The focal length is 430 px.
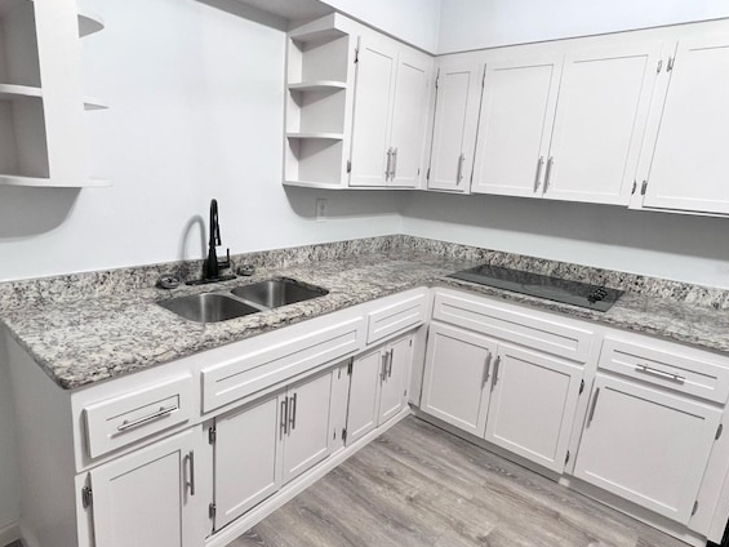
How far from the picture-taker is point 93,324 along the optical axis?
1.39 meters

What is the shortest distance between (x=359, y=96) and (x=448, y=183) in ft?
2.72

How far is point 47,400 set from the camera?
1.23 meters

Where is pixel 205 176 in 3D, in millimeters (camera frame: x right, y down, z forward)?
(-723, -444, 1946)

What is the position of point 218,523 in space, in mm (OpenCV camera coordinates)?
(-552, 942, 1629)

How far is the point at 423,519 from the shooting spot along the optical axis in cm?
190

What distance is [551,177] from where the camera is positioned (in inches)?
92.0

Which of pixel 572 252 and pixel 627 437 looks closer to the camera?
pixel 627 437

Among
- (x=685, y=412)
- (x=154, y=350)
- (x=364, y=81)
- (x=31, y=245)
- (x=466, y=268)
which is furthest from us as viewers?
(x=466, y=268)

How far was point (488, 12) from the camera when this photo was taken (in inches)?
97.7

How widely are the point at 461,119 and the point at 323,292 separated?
140 cm

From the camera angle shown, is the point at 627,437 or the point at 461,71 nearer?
the point at 627,437

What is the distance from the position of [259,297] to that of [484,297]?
1151 millimetres

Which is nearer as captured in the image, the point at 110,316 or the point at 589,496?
the point at 110,316

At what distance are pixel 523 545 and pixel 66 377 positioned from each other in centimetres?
180

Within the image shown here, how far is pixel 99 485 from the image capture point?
1189mm

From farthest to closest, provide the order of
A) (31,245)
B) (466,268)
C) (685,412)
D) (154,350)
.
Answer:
(466,268), (685,412), (31,245), (154,350)

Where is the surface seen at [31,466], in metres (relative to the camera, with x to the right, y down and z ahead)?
(-1.15, 0.67, 1.47)

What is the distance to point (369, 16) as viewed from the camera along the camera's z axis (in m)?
2.14

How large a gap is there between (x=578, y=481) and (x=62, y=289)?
2423mm

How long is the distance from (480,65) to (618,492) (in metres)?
2.30

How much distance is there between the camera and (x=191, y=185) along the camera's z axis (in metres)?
1.90

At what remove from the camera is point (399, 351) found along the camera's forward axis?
94.7 inches
